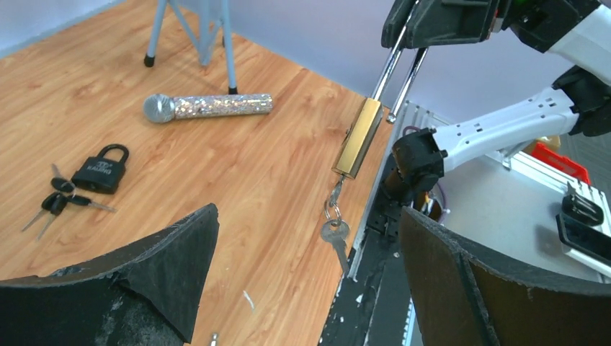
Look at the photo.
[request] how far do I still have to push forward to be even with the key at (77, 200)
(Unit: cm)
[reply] 16.6 cm
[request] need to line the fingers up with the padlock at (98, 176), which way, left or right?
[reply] Left
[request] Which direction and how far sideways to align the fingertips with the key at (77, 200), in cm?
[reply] Left 32.9 cm
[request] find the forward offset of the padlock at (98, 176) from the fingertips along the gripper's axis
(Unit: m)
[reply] 0.199 m
